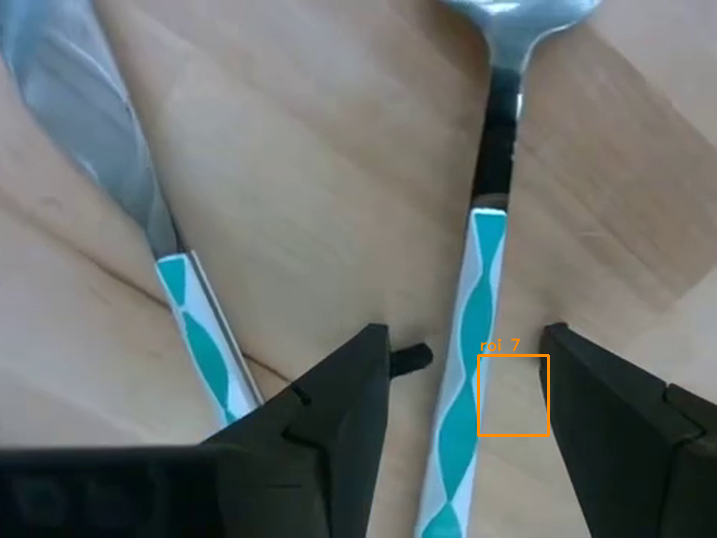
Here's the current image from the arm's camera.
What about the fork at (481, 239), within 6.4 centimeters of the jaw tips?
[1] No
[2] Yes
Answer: 2
